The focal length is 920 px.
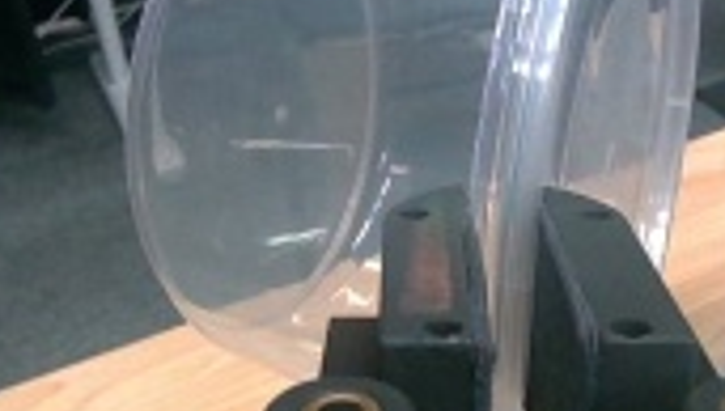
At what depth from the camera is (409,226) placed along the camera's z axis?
0.330ft

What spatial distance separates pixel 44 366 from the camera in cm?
126.9

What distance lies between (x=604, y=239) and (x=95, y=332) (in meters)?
1.30

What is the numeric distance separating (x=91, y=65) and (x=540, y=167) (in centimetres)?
194.7

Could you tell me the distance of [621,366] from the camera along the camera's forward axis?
75mm

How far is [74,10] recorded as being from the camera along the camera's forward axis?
2.02 m

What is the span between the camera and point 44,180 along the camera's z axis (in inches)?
64.12

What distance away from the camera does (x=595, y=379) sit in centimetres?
7.6

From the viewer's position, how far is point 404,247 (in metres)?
0.10

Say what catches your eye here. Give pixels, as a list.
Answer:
- container [362, 91]

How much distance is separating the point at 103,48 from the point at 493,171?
68.89 inches

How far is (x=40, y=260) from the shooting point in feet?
4.77

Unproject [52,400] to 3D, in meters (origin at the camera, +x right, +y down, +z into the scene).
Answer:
(-0.144, 0.091, 0.432)

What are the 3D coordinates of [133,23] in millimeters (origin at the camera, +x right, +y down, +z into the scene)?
(-500, -399, 2055)
